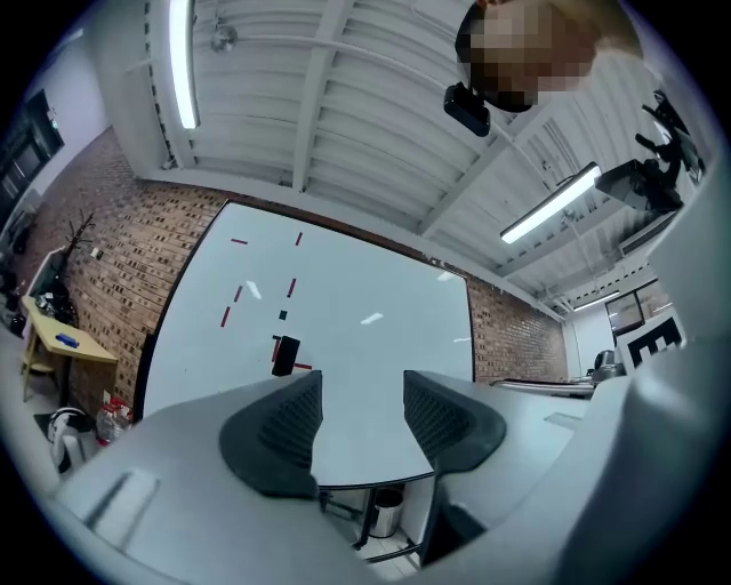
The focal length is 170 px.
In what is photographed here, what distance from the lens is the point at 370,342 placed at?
55.2 cm

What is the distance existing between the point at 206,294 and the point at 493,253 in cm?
318.8

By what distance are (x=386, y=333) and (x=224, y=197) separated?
192.3cm

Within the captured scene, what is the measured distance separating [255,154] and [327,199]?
0.956 m

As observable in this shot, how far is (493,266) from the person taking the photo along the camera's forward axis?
2.612 m

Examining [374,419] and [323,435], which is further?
[374,419]

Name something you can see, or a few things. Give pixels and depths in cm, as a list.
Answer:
- eraser (287,355): 44.5 cm

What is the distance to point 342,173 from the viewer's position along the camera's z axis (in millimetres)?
1579

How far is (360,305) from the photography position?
0.588 m

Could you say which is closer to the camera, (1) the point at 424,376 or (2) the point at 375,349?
(1) the point at 424,376

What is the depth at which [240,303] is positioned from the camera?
45.0 cm

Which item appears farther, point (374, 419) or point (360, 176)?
point (360, 176)

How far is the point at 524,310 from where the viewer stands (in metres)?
2.521

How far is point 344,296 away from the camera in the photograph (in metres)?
0.579

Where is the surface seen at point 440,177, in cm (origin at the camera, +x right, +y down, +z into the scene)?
(75.7, -114.5, 148.3)

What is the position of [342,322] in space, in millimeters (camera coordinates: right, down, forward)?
(-75, 103, 543)

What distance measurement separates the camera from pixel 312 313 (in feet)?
1.708

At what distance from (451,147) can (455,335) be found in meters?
1.608
